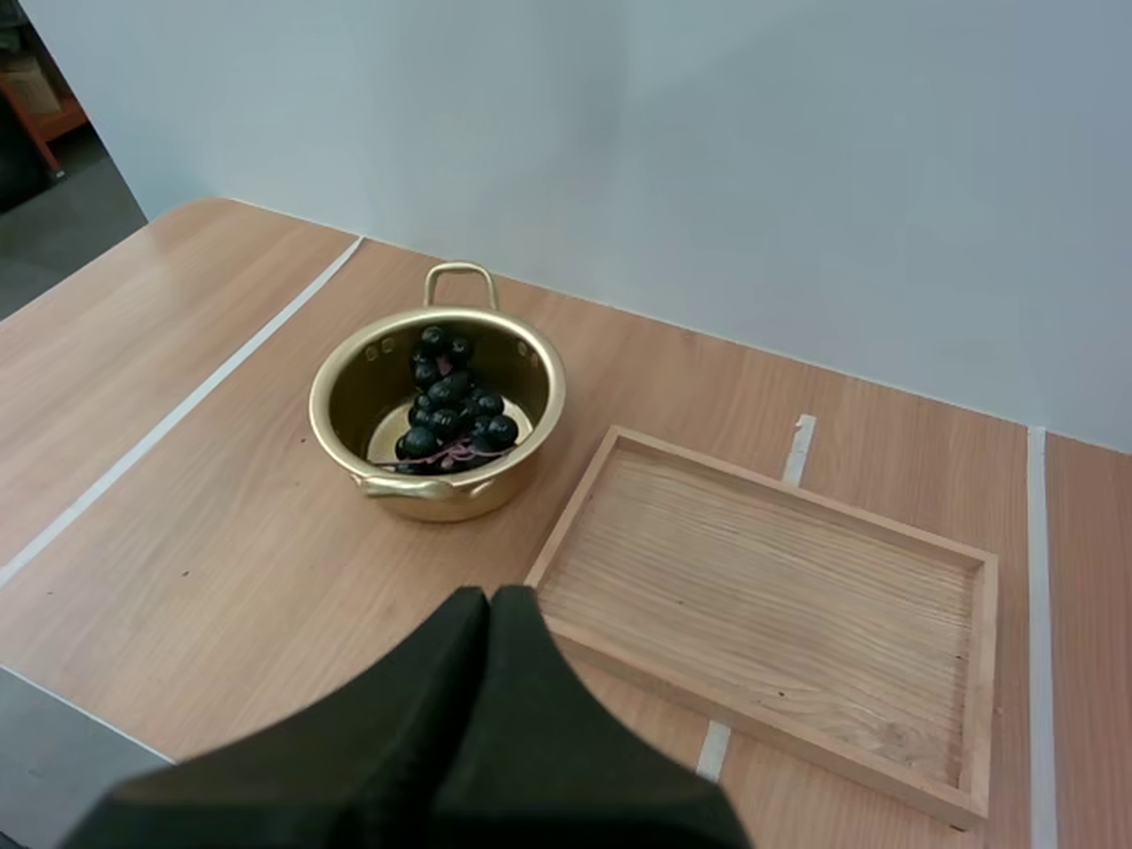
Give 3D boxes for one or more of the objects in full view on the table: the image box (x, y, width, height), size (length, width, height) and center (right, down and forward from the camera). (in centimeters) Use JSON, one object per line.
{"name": "wooden tray", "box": [527, 428, 471, 400], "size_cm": [26.1, 16.3, 2.3], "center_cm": [11.8, 10.5, 41.8]}

